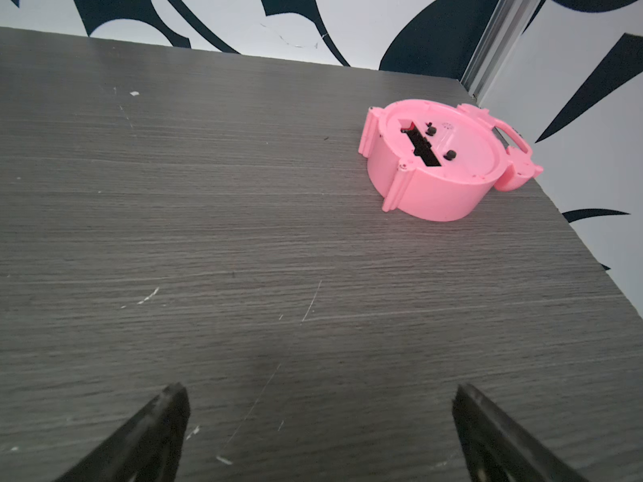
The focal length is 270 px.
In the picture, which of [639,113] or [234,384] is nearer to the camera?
[234,384]

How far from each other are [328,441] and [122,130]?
267 mm

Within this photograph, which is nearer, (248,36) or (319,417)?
(319,417)

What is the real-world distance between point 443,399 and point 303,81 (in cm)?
33.2

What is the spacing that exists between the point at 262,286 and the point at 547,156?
382mm

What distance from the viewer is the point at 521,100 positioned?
1.193 feet

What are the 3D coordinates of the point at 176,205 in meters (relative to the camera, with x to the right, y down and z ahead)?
(-0.102, -0.024, 0.196)

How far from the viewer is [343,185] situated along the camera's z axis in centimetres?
22.9

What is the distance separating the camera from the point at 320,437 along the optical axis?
125 millimetres

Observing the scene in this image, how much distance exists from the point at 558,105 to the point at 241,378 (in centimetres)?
43.7

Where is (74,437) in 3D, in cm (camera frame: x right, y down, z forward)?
(-10.4, 7.7, 11.8)

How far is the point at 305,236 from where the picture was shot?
192mm

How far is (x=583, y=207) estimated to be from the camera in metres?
0.29

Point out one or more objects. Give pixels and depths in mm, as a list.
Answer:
- pink round toy (437, 162): 202 mm

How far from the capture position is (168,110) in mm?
260

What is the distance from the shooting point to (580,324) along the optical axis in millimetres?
177

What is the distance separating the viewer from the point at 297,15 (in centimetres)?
35.8

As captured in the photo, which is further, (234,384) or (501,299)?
(501,299)
